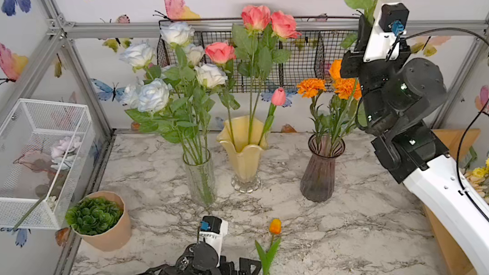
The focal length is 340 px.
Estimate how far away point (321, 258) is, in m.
0.94
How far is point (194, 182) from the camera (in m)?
0.96
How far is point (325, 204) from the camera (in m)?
1.04
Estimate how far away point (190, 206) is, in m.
1.04
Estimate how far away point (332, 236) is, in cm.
97.6
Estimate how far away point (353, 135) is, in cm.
122.3
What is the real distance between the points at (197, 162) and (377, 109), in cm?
55.6
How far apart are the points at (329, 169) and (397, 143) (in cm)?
45.4
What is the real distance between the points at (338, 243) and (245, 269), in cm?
41.2
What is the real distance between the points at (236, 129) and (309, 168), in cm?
23.5
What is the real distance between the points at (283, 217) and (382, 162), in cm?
52.1
